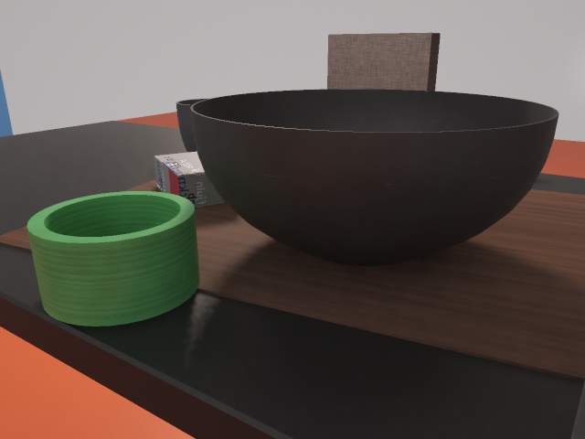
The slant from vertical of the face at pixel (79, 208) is 0 deg.
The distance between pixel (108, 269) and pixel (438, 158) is 17.4 cm.
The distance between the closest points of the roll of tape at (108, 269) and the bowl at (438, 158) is 1.7 cm.
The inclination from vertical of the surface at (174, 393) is 0 deg.
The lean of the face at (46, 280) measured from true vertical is 0 deg.
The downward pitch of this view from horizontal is 20 deg.
